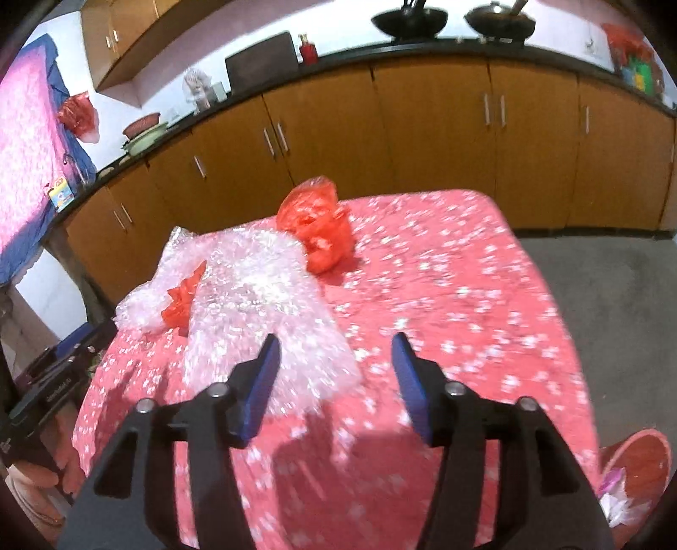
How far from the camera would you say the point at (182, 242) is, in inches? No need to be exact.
About 10 in.
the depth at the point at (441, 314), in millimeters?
About 195 mm from the camera.
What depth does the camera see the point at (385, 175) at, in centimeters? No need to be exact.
It's about 86 cm away.
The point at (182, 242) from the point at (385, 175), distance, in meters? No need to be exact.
roughly 0.77 m
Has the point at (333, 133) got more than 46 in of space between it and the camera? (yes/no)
no
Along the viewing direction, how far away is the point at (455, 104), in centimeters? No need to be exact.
62 cm or so.
